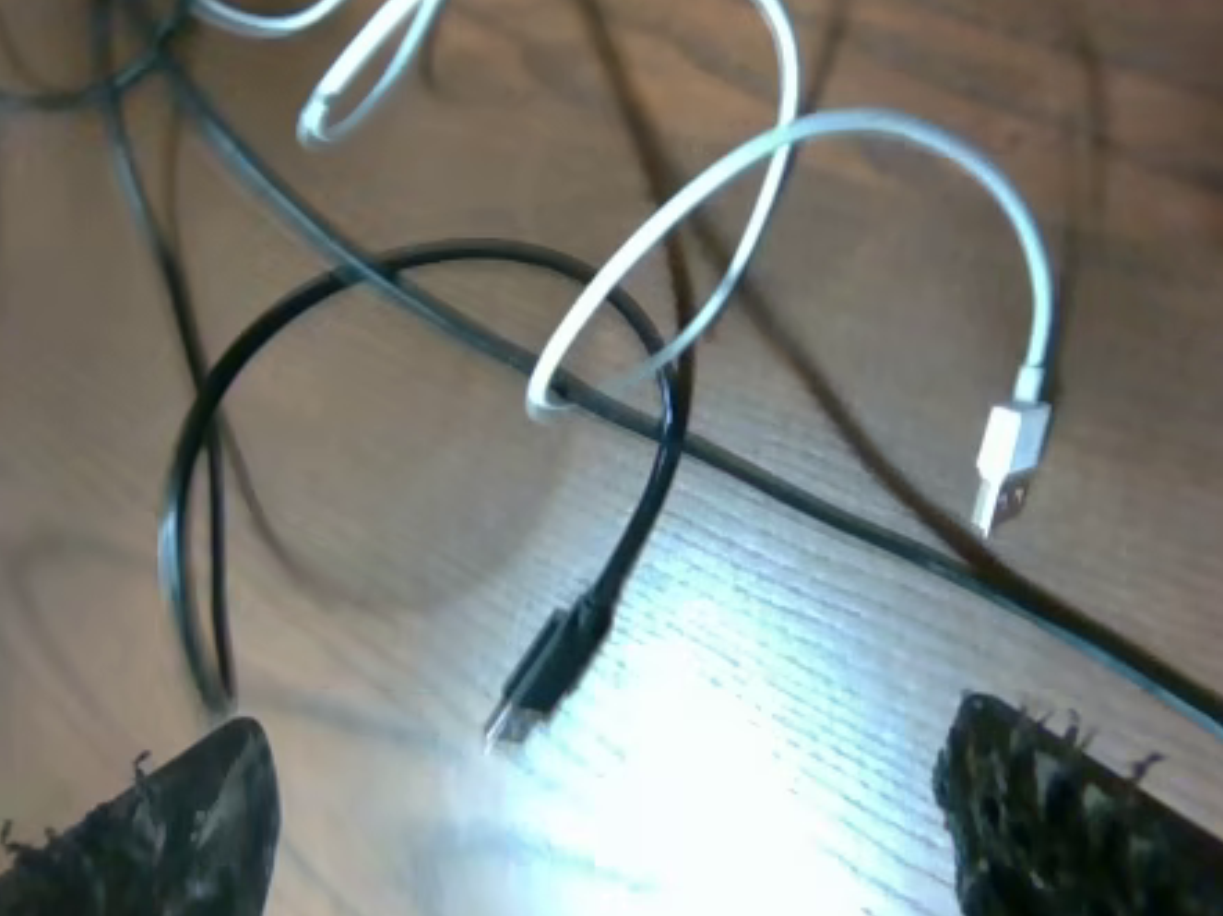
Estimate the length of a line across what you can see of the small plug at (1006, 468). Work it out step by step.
Real size ≈ 2.8 cm
Opposite edges: (991, 531), (1023, 402)
Size in the image = √((1023 − 991)² + (531 − 402)²) = 133 px
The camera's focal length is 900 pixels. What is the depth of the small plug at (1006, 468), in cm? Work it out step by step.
Depth = focal length × real size / size in the image = 900 × 2.8 / 133 = 18.9 cm
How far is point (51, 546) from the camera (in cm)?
33.3
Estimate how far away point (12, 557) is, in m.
0.344
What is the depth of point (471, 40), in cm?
23.8
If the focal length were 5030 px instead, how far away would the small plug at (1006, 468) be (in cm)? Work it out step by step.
Depth = focal length × real size / size in the image = 5030 × 2.8 / 133 = 105.9 cm
